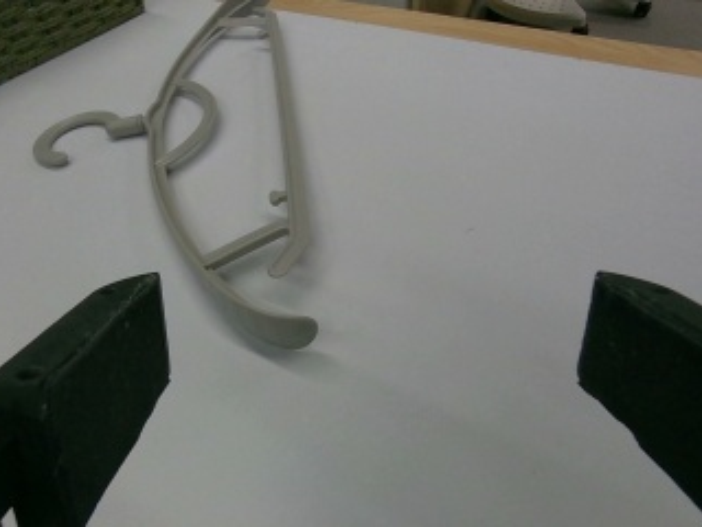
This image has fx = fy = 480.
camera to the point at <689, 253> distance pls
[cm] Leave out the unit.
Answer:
24.2
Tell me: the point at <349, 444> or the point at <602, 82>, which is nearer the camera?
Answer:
point at <349, 444>
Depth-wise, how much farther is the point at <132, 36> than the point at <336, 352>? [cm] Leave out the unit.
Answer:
24.5
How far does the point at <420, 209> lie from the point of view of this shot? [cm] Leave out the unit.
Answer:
27.2
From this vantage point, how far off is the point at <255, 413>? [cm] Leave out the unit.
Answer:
19.5
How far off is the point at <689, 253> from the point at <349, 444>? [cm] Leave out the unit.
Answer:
19.3
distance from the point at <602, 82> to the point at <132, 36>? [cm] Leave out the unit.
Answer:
42.2
